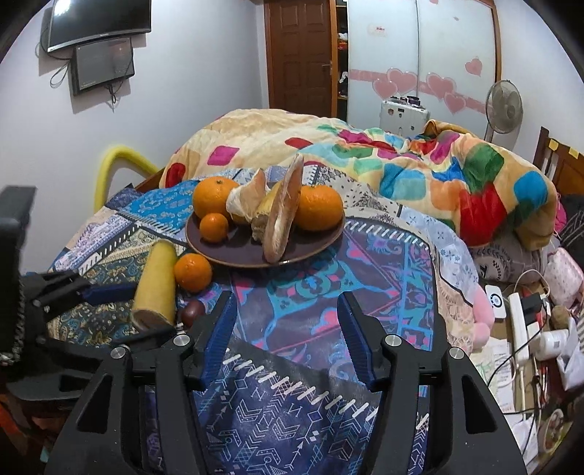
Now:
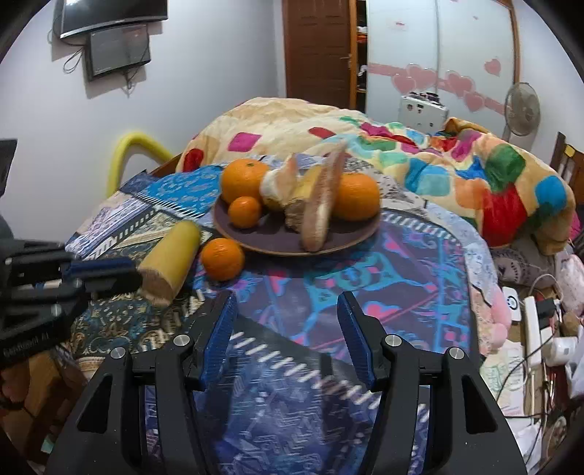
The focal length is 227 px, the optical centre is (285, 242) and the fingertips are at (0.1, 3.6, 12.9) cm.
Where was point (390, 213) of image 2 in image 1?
[355, 221]
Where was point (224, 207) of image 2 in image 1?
[197, 223]
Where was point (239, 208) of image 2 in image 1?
[209, 224]
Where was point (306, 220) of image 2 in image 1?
[266, 233]
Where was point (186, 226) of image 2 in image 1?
[163, 243]
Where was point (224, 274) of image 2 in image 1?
[195, 286]
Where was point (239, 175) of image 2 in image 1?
[209, 193]
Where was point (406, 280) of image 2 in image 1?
[366, 286]
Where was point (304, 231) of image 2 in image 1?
[265, 243]
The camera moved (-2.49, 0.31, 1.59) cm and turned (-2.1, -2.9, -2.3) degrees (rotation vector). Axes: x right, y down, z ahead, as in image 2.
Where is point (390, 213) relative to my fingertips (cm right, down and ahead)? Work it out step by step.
Same point in image 1: (355, 221)
Lens distortion: too large to triangulate
Depth by eye ≈ 25.7 cm
Right of the camera ≈ 12.9 cm
Down from the camera ≈ -3.6 cm
Offset = (right, down, depth) - fingertips = (12.9, -3.6, 25.7) - (0.1, 3.6, 12.9) = (12.8, -7.2, 12.8) cm
Between the fingers? no
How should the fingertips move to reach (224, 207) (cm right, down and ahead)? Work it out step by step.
Same point in image 1: (197, 223)
Lens distortion: too large to triangulate
Depth by eye ≈ 26.3 cm
Right of the camera ≈ -7.3 cm
Down from the camera ≈ -4.1 cm
Offset = (right, down, depth) - fingertips = (-7.3, -4.1, 26.3) - (0.1, 3.6, 12.9) = (-7.4, -7.7, 13.4) cm
Between the fingers? no
